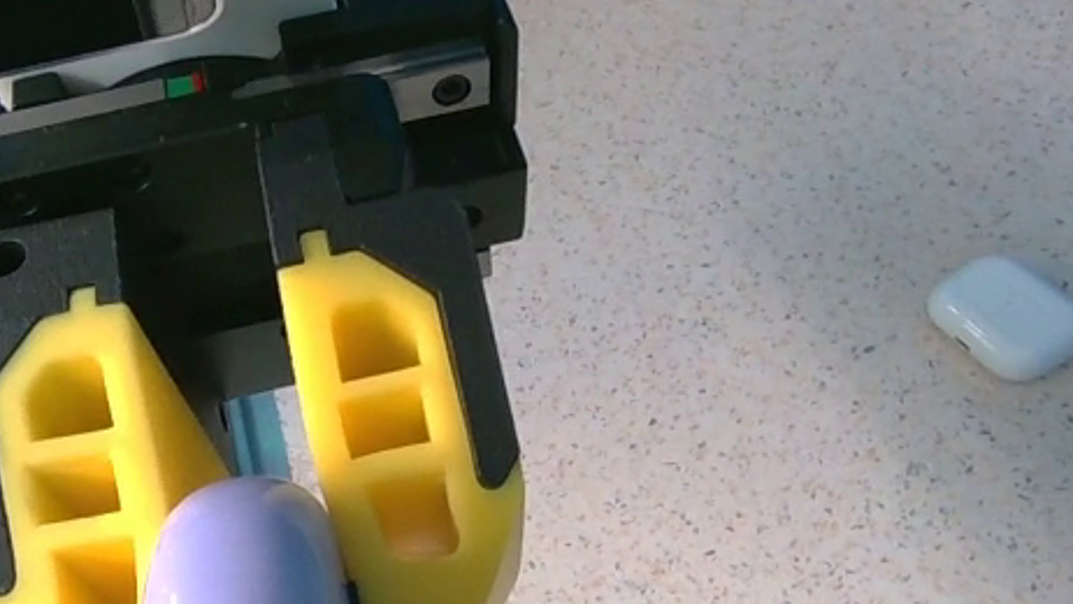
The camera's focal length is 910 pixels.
> Give me the width of the small white rounded box at column 997, row 307, please.
58 millimetres.
